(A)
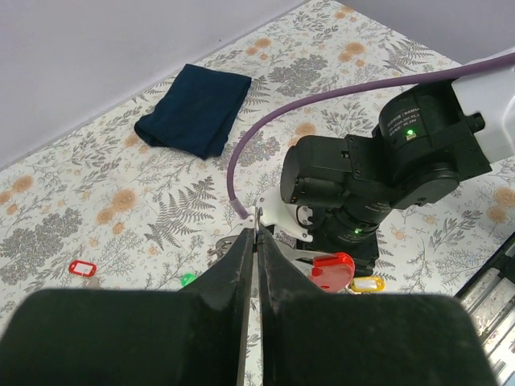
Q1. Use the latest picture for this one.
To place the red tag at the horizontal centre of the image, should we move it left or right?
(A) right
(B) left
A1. (A) right

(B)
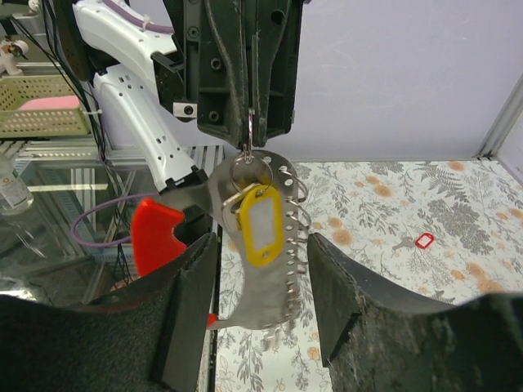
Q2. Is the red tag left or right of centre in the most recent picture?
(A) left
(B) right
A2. (B) right

